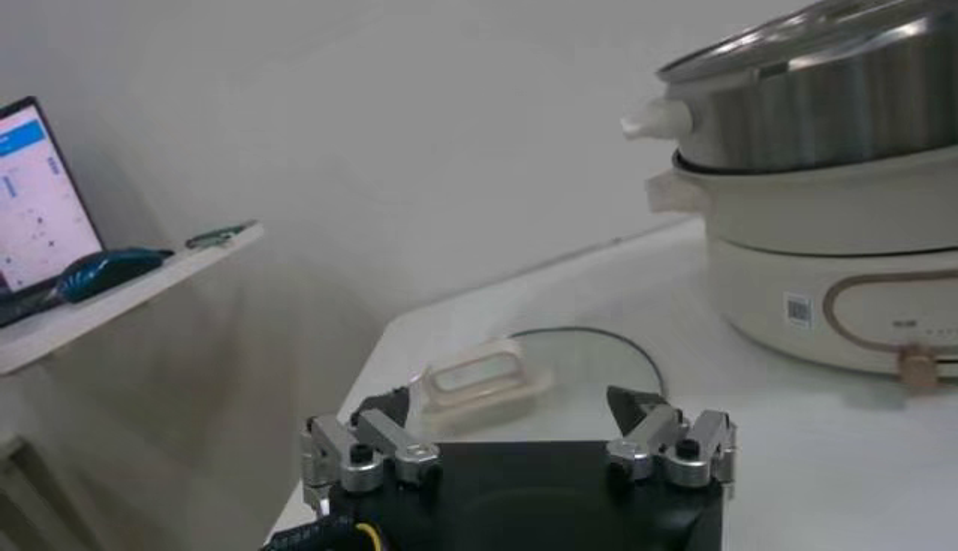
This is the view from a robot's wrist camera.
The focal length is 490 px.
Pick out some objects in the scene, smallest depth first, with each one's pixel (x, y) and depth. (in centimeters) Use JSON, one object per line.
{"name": "metal steamer pot", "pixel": [828, 83], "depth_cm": 25.5}
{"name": "white plastic handle", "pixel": [663, 119], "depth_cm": 35.4}
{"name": "white shelf", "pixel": [23, 343], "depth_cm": 36.4}
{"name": "white plastic handle", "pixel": [666, 192], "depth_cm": 39.3}
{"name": "laptop", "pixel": [45, 225], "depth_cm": 72.1}

